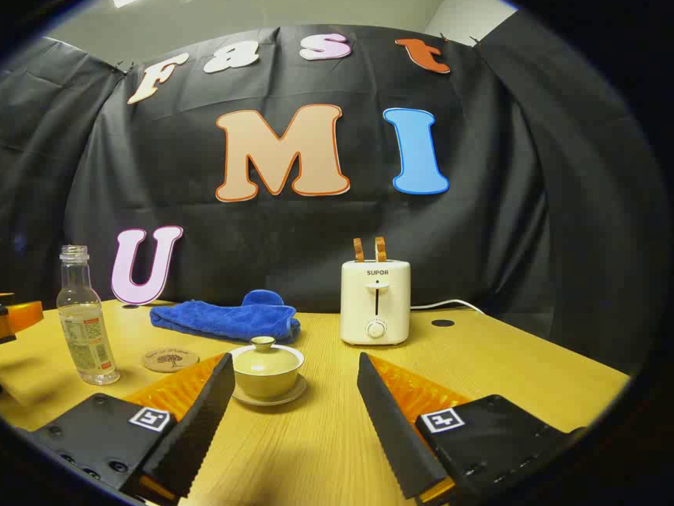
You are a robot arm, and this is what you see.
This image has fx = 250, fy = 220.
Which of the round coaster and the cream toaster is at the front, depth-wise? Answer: round coaster
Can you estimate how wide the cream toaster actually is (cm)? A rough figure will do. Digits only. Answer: 13
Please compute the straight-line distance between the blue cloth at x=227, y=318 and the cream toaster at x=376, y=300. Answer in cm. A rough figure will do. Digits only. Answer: 32
